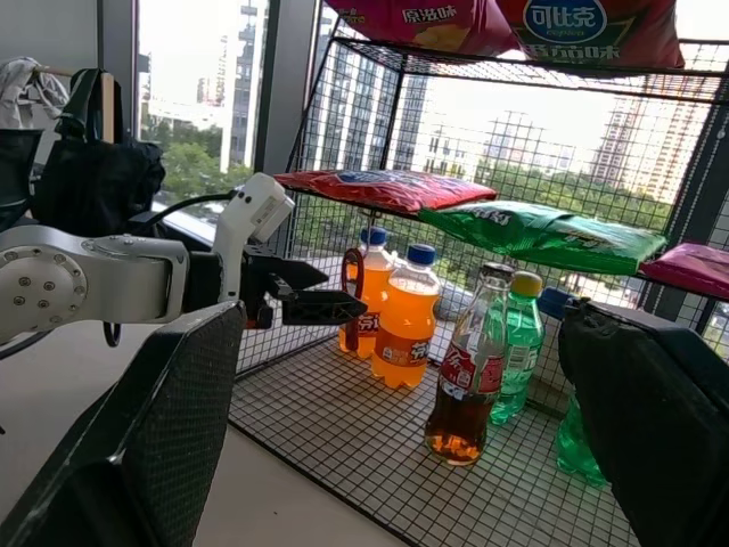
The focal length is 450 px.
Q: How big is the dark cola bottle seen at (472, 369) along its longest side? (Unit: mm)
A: 164
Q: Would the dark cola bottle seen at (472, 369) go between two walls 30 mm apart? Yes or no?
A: no
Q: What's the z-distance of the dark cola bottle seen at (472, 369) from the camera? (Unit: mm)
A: 368
